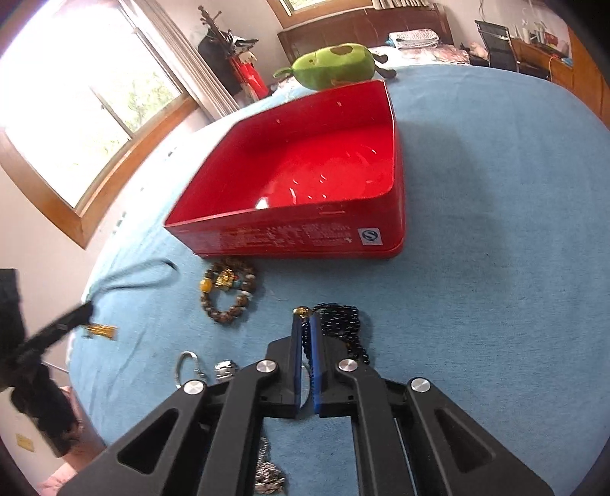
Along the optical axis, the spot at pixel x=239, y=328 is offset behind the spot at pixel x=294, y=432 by 65 millimeters.
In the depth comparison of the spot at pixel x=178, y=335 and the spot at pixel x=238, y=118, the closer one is the spot at pixel x=178, y=335.
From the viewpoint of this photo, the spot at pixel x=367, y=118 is 281 millimeters away.
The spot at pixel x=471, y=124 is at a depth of 216 millimeters.
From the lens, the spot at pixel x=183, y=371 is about 203 millimeters away.
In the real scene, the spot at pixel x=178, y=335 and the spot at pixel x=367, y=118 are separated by 374 millimeters, point to point.
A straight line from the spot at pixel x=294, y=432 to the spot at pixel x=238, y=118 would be 735 millimeters long.
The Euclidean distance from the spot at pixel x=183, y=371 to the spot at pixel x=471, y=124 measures 465 millimeters.
